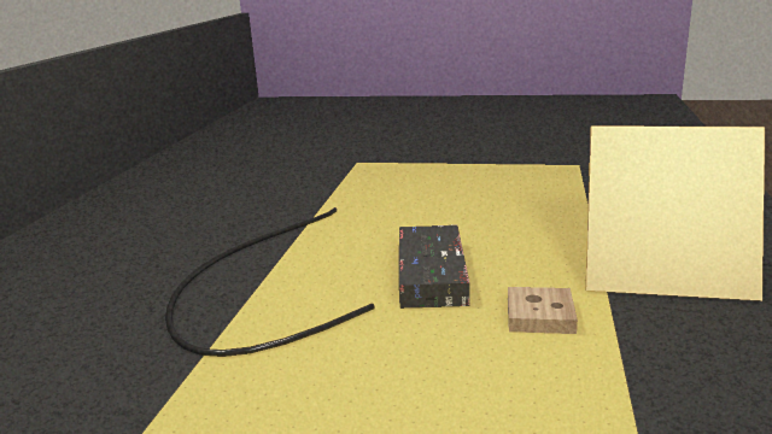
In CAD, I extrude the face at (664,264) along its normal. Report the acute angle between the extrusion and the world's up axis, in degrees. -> 64°
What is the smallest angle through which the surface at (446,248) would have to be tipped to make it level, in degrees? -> 0°
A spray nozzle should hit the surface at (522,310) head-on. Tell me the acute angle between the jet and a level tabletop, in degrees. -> 90°
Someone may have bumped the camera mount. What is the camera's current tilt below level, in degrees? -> 22°
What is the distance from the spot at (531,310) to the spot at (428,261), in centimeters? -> 13 centimeters
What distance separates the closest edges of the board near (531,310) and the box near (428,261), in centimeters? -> 4 centimeters
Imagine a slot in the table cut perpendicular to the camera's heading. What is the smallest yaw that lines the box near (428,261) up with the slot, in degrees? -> 89°
